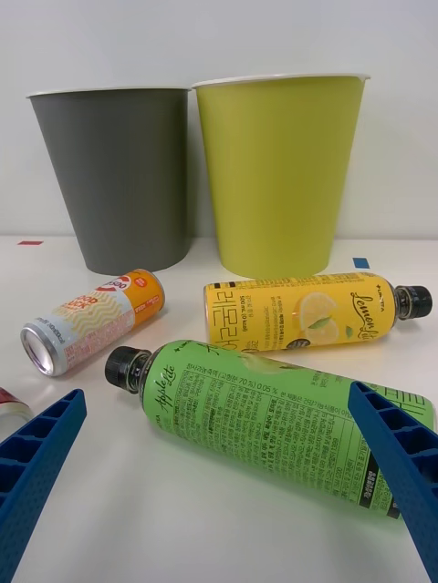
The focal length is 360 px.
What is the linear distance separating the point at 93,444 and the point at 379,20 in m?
0.58

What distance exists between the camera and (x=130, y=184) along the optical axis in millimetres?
439

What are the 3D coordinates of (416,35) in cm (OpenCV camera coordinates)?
(25.6, -33.1, 45.7)

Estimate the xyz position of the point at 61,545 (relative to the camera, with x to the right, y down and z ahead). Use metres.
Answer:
(-0.083, 0.135, 0.189)

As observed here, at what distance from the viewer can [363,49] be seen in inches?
18.53

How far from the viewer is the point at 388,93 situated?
0.49m

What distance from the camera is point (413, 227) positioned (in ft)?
1.90

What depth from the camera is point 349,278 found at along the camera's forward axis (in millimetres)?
316

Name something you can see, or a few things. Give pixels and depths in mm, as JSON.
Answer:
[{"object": "green-label bottle", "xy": [264, 410], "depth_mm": 193}, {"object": "white-and-orange can", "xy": [91, 319], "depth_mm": 313}, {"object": "gray bin", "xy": [114, 178], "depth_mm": 432}, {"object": "yellow-label bottle", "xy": [305, 313], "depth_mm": 298}, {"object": "light green bin", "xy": [279, 172], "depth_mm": 393}]

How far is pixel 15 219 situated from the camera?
0.68 metres

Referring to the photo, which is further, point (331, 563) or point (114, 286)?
point (114, 286)

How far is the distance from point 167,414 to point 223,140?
307 mm

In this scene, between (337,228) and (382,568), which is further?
(337,228)

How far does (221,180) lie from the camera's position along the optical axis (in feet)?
1.41

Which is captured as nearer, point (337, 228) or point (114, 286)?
point (114, 286)

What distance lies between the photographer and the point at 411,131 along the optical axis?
1.677 ft

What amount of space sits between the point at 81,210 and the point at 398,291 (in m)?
0.38

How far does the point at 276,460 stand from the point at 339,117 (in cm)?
34.6
